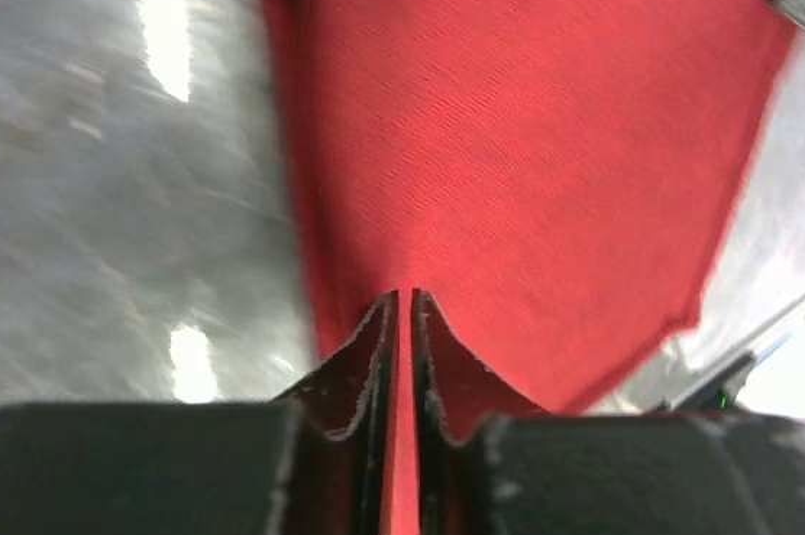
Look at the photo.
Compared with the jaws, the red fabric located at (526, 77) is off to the right.
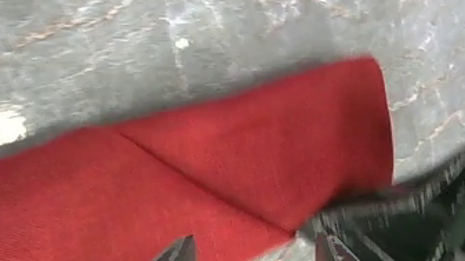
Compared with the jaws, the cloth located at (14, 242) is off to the left.
